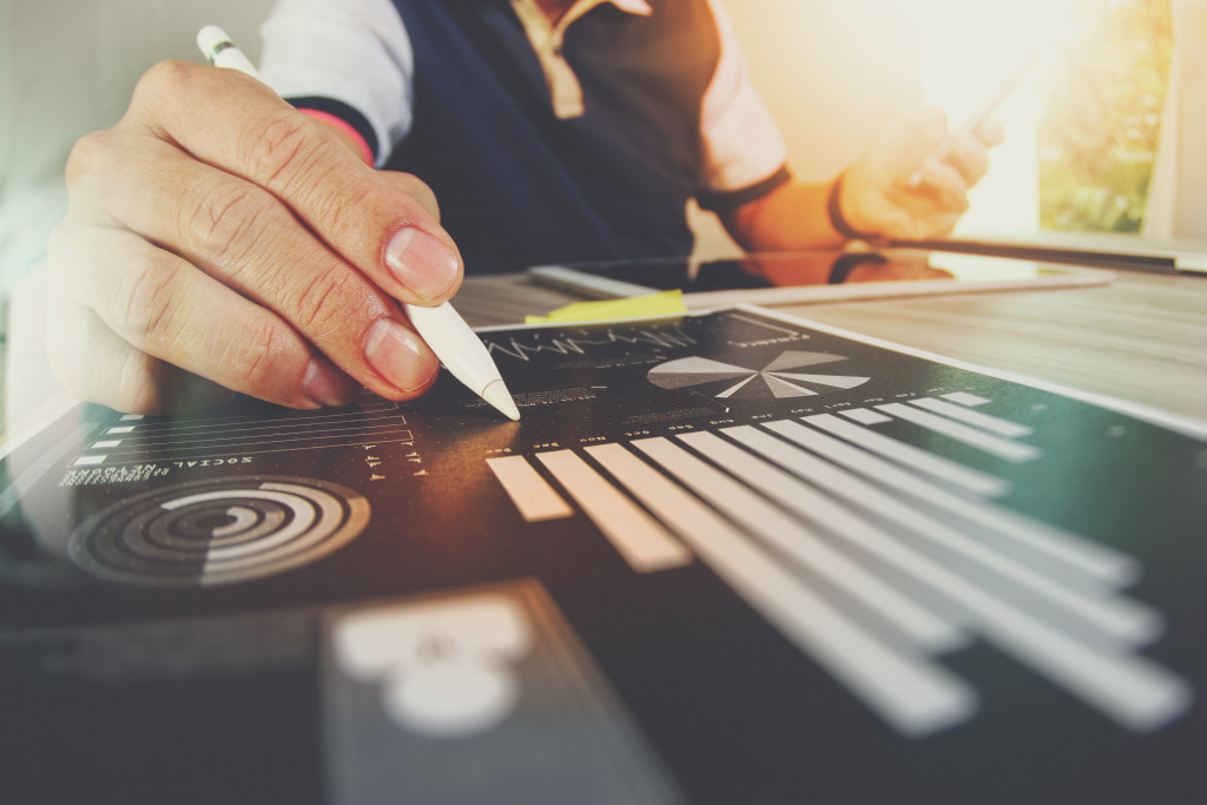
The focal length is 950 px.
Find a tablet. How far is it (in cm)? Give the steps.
Position in the image: (813, 278)
Opposite edges: (534, 278), (1108, 272)
Span in pixels = sqrt((1108 - 534)^2 + (278 - 272)^2) = 574 px
Actual span ≈ 25.2 cm
Distance = focal length * actual span / span in pixels = 950 * 25.2 / 574 = 41.7 cm
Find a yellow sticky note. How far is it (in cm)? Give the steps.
Position in the image: (614, 309)
Opposite edges: (523, 318), (683, 301)
Span in pixels = sqrt((683 - 523)^2 + (318 - 301)^2) = 161 px
Actual span ≈ 5.8 cm
Distance = focal length * actual span / span in pixels = 950 * 5.8 / 161 = 34.2 cm
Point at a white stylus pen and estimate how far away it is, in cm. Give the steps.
Position in the image: (424, 318)
Opposite edges: (204, 30), (515, 416)
Span in pixels = sqrt((515 - 204)^2 + (416 - 30)^2) = 496 px
Actual span ≈ 12.5 cm
Distance = focal length * actual span / span in pixels = 950 * 12.5 / 496 = 23.9 cm
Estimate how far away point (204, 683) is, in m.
0.138
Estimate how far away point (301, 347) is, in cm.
24.5
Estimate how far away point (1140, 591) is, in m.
0.147
